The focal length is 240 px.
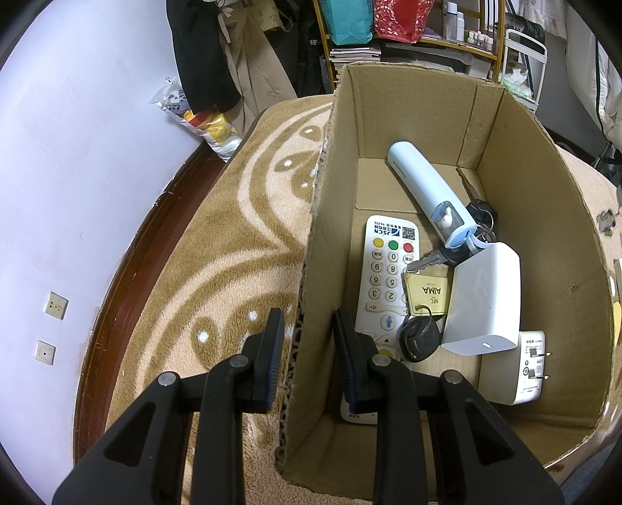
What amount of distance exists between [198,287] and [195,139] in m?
1.017

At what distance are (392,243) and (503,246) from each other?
0.263 ft

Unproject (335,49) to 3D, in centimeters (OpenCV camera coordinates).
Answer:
(10.4, -74.7, 63.5)

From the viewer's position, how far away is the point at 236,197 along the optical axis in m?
0.274

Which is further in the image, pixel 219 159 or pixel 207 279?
pixel 219 159

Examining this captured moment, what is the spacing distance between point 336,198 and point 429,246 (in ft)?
0.338

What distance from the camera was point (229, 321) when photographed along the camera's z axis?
0.198 m

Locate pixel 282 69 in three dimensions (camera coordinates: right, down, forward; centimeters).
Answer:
(-9.3, -68.3, 69.2)

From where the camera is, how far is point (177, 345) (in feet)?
0.633

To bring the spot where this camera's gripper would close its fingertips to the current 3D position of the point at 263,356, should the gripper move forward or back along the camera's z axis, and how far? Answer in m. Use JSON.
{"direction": "back", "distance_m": 0.051}

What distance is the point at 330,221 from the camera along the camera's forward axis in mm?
103

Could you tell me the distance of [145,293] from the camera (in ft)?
2.606

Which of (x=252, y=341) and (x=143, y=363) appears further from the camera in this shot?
(x=143, y=363)

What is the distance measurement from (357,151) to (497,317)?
7.41 inches

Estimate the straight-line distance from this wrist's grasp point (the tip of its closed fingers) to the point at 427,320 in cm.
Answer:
7.6

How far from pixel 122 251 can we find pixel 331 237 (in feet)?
3.303

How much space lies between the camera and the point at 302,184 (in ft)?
0.836

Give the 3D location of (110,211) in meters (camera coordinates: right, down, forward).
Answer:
(-0.740, -0.158, 0.666)

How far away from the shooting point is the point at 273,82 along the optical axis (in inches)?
29.11

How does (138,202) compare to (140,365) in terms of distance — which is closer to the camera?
(140,365)

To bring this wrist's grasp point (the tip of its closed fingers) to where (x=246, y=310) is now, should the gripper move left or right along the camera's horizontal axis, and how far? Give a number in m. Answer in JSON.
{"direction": "left", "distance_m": 0.053}

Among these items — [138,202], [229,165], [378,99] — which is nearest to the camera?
[378,99]

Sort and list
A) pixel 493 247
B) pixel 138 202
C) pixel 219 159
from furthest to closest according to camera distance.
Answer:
pixel 219 159 > pixel 138 202 > pixel 493 247

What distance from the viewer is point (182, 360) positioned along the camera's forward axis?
185 millimetres

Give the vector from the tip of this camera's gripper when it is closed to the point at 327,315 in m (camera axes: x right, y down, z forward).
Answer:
(0.010, -0.007, -0.024)

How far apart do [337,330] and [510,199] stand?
175 millimetres

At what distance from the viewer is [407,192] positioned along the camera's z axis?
20.1cm
